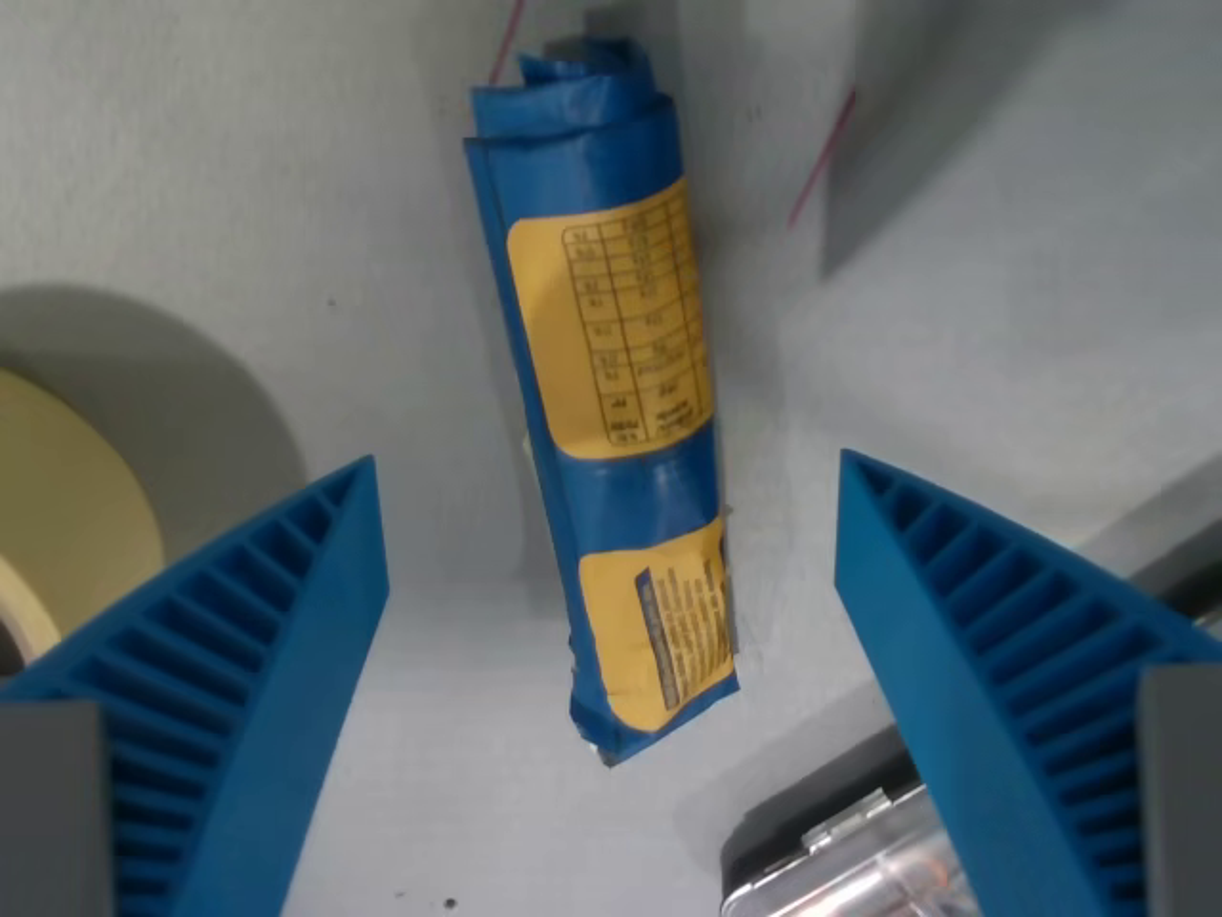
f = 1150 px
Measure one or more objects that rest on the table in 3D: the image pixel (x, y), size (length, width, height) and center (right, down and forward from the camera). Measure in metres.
1. blue wrapped packet: [577, 172], [0.146, 0.038, 0.030], [0.002, -0.007, 0.238] m

